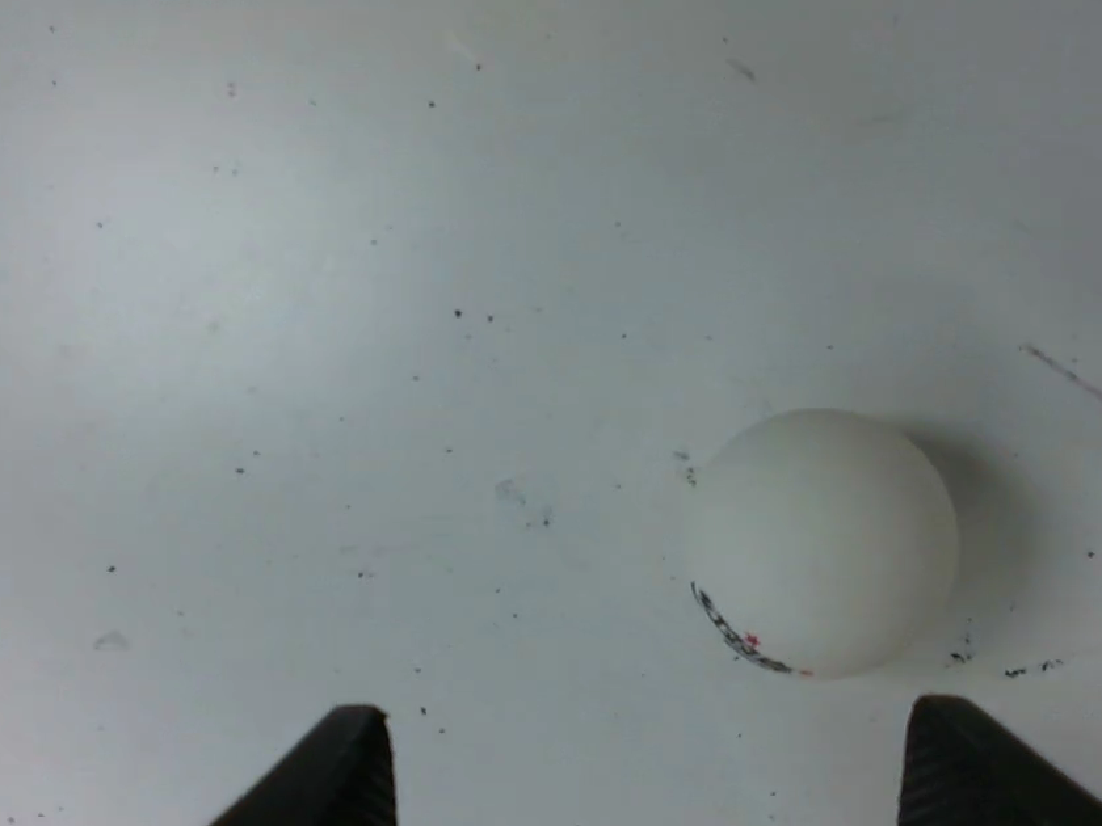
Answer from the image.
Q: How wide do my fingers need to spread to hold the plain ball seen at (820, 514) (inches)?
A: around 1.5 inches
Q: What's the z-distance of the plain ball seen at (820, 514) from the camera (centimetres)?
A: around 16.3 centimetres
